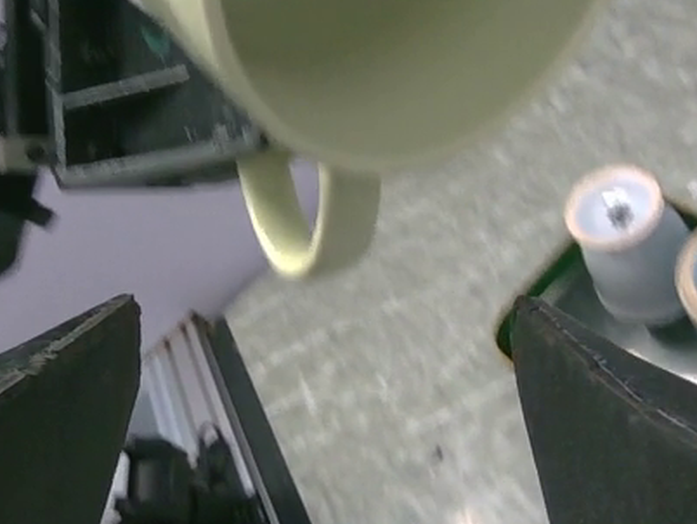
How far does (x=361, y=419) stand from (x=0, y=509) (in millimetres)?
559

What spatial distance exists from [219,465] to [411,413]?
0.22 m

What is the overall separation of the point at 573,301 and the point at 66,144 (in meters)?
0.46

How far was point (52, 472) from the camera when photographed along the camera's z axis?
10.8 cm

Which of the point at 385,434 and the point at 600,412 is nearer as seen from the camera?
the point at 600,412

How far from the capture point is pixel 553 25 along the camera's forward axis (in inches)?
5.15

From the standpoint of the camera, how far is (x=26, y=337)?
79.8cm

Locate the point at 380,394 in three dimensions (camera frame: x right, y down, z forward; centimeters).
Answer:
(3.0, 12.2, 63.7)

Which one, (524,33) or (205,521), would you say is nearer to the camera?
(524,33)

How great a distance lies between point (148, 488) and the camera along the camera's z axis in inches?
21.91

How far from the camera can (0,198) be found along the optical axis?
0.30 m

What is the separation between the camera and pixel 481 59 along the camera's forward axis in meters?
0.14

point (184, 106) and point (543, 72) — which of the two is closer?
point (543, 72)

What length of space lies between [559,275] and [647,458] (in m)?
0.52

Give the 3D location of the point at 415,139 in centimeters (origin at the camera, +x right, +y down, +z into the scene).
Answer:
(1.3, -2.3, 12.9)

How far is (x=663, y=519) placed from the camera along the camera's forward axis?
0.08m

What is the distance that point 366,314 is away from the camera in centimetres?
69.9
